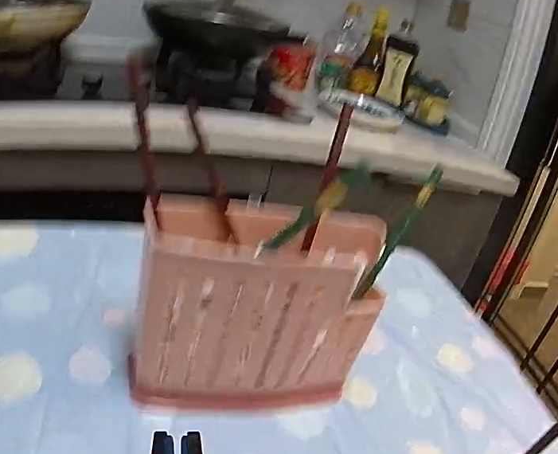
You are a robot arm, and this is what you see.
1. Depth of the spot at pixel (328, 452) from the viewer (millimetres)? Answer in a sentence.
The z-distance from the camera to the spot at pixel (328, 452) is 353 millimetres.
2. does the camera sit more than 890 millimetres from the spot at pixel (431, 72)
Yes.
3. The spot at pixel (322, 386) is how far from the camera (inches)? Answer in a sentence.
Relative to the camera, the spot at pixel (322, 386) sits at a depth of 15.4 inches.
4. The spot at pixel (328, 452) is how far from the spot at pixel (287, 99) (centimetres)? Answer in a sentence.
The 3D distance between the spot at pixel (287, 99) and the spot at pixel (328, 452) comes to 92.1 centimetres.
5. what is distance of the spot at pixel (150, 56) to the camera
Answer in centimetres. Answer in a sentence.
The spot at pixel (150, 56) has a depth from the camera of 120.9 centimetres.
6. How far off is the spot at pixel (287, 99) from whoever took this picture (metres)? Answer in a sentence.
The estimated depth of the spot at pixel (287, 99) from the camera is 1.142 metres.
